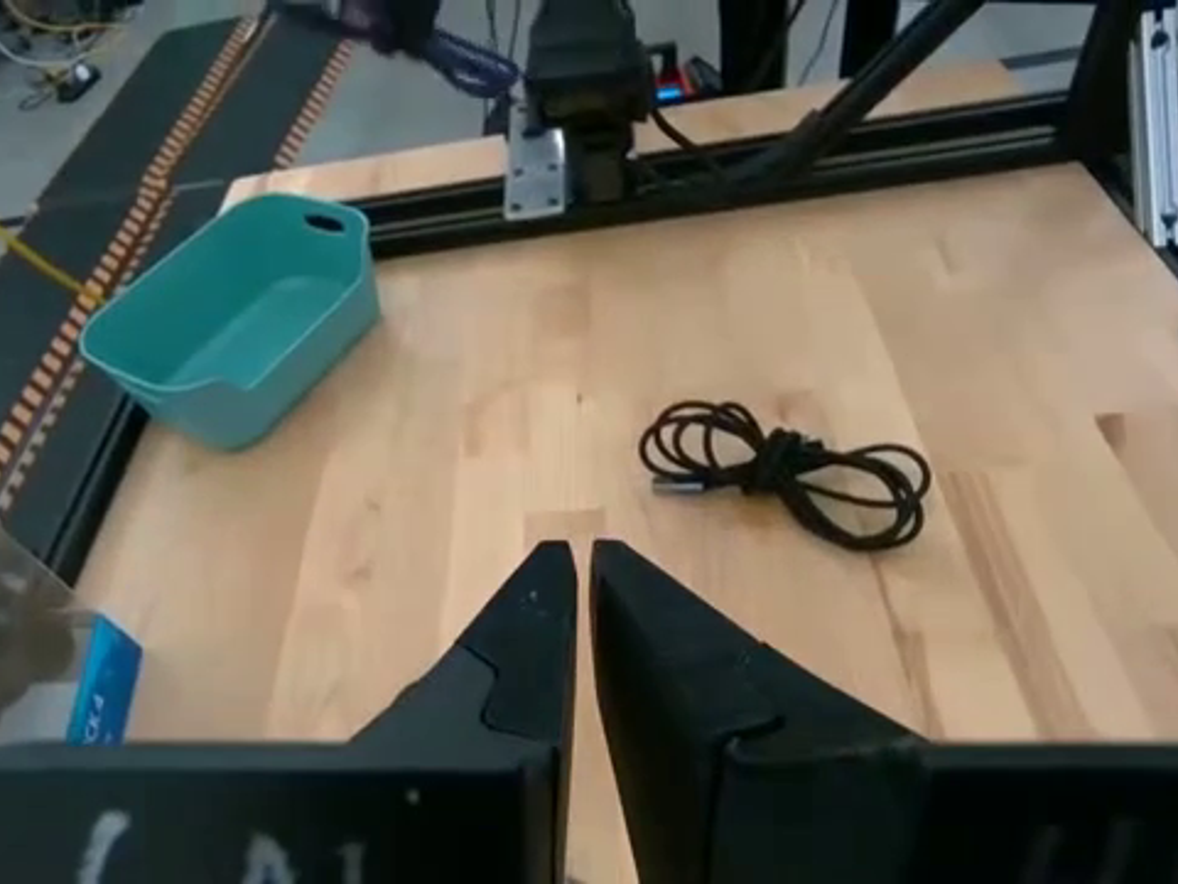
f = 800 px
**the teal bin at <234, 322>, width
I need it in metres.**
0.215 m

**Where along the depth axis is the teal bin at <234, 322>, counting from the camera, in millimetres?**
657 mm

